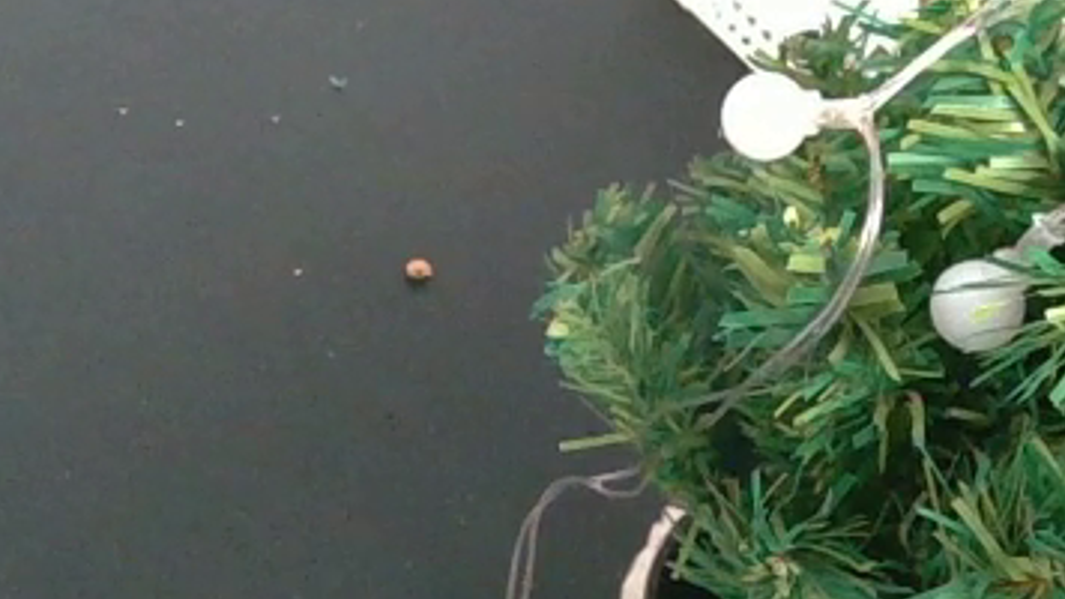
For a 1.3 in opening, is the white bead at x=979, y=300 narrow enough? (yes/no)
yes

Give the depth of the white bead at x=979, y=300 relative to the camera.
7.5 in

